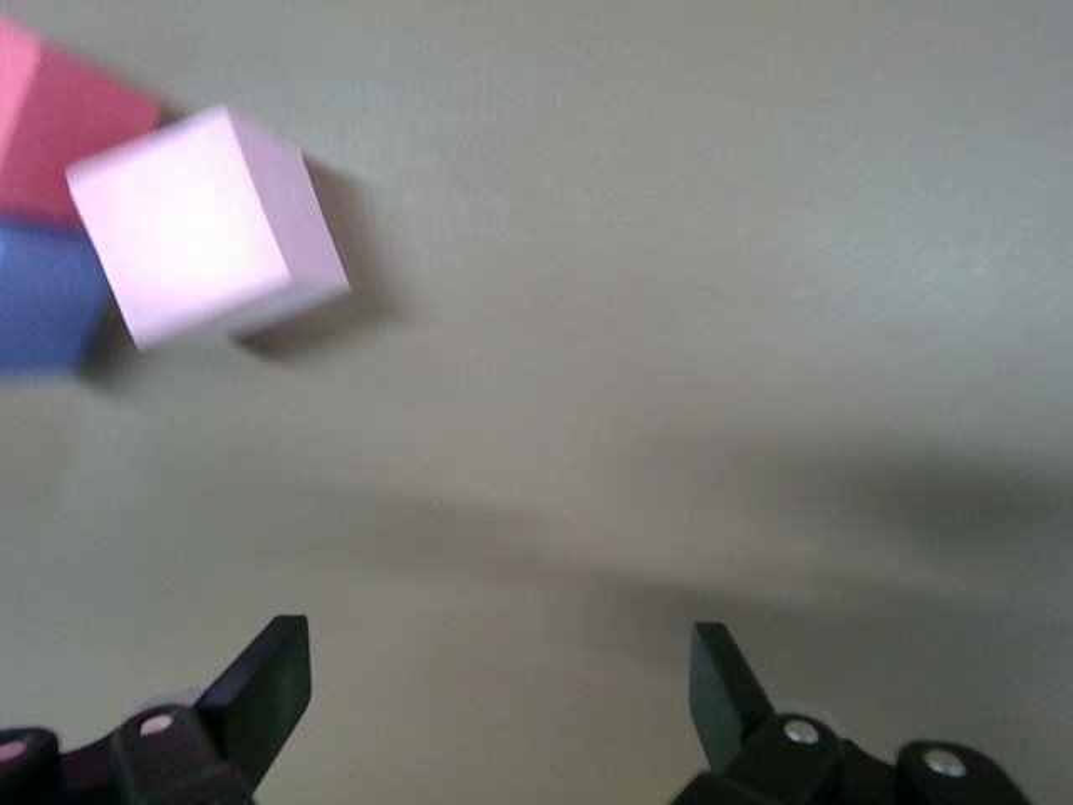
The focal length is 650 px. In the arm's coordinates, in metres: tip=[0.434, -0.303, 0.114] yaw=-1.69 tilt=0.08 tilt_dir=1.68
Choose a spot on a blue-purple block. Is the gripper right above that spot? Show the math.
Blue-purple block: at (41, 294)
Where the gripper would land: (540, 521)
Error right in the picture ≈ -0.196 m
Error up in the picture ≈ 0.102 m
Picture right, in the arm's axes = (cos(yaw), sin(yaw)) = (cos(-1.69), sin(-1.69)) = (-0.119, -0.993)
Picture up, in the arm's axes = (-sin(yaw), cos(yaw)) = (0.993, -0.119)
Move = error right × picture right + error up × picture up = -0.196 × (-0.119, -0.993) + 0.102 × (0.993, -0.119) = (0.125, 0.182) m
Target = tip + move = (0.434, -0.303) + (0.125, 0.182) = (0.559, -0.121) m
Length of the move = √(0.125² + 0.182²) = 0.221 m
Lined up (within 0.02 m)? 0.221 ≥ 0.02, so no
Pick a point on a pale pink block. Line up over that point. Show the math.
Pale pink block: at (205, 225)
Where the gripper would land: (540, 521)
Error right in the picture ≈ -0.108 m
Error up in the picture ≈ 0.122 m
Picture right, in the arm's axes = (cos(yaw), sin(yaw)) = (cos(-1.69), sin(-1.69)) = (-0.119, -0.993)
Picture up, in the arm's axes = (-sin(yaw), cos(yaw)) = (0.993, -0.119)
Move = error right × picture right + error up × picture up = -0.108 × (-0.119, -0.993) + 0.122 × (0.993, -0.119) = (0.134, 0.093) m
Target = tip + move = (0.434, -0.303) + (0.134, 0.093) = (0.568, -0.210) m
Length of the move = √(0.134² + 0.093²) = 0.163 m
Lined up to begin with (within 0.02 m)? 0.163 ≥ 0.02, so no
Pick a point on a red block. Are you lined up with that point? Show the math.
Red block: at (69, 108)
Where the gripper would land: (540, 521)
Error right in the picture ≈ -0.167 m
Error up in the picture ≈ 0.169 m
Picture right, in the arm's axes = (cos(yaw), sin(yaw)) = (cos(-1.69), sin(-1.69)) = (-0.119, -0.993)
Picture up, in the arm's axes = (-sin(yaw), cos(yaw)) = (0.993, -0.119)
Move = error right × picture right + error up × picture up = -0.167 × (-0.119, -0.993) + 0.169 × (0.993, -0.119) = (0.188, 0.146) m
Target = tip + move = (0.434, -0.303) + (0.188, 0.146) = (0.622, -0.157) m
Length of the move = √(0.188² + 0.146²) = 0.238 m
Lined up (within 0.02 m)? 0.238 ≥ 0.02, so no
